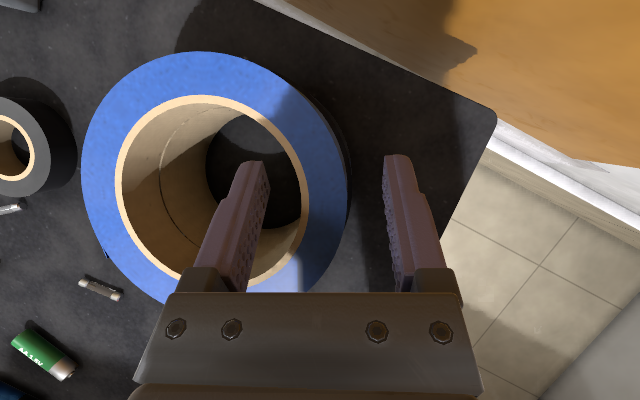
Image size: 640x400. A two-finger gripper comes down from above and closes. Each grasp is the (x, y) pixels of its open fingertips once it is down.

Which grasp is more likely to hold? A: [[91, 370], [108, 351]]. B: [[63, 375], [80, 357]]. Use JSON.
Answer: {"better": "B", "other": "misses"}

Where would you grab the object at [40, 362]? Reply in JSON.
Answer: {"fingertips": [[8, 318], [94, 380]]}

